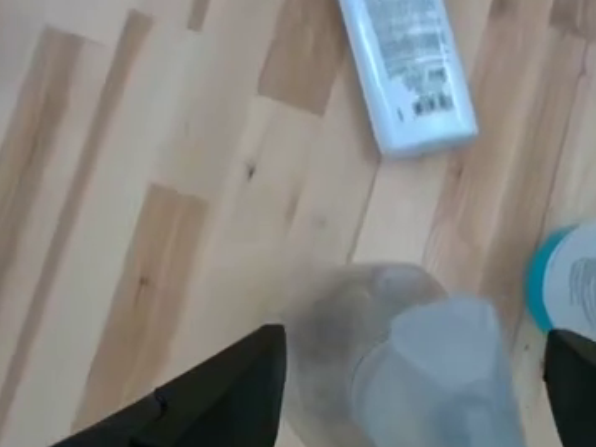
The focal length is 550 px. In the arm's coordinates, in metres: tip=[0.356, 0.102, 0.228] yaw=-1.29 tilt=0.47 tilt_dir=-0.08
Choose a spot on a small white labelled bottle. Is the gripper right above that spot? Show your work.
Small white labelled bottle: at (411, 72)
Where the gripper would land: (314, 316)
Error right in the image ≈ 0.054 m
Error up in the image ≈ 0.147 m
Image right, in the arm's axes = (cos(yaw), sin(yaw)) = (cos(-1.29), sin(-1.29)) = (0.277, -0.961)
Image up, in the arm's axes = (-sin(yaw), cos(yaw)) = (0.961, 0.277)
Move = error right × image right + error up × image up = 0.054 × (0.277, -0.961) + 0.147 × (0.961, 0.277) = (0.156, -0.011) m
Target = tip + move = (0.356, 0.102) + (0.156, -0.011) = (0.512, 0.091) m
Distance to move = √(0.156² + (-0.011)²) = 0.156 m
Lined up (within 0.02 m)? 0.156 ≥ 0.02, so no
